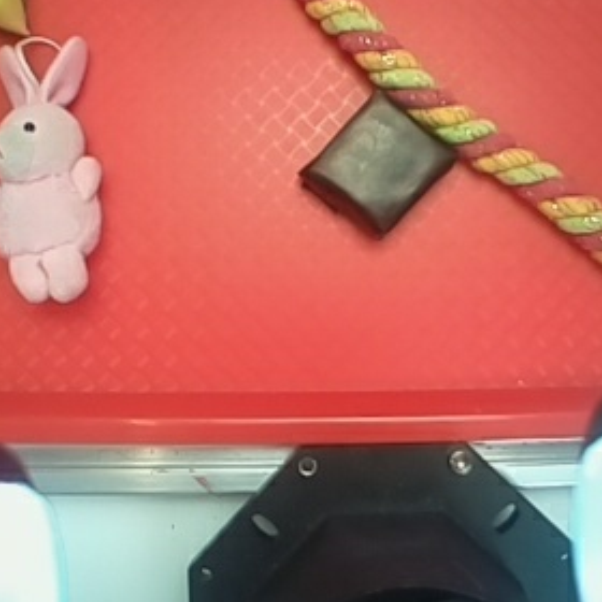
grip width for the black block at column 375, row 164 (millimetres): 47
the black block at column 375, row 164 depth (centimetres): 28.6
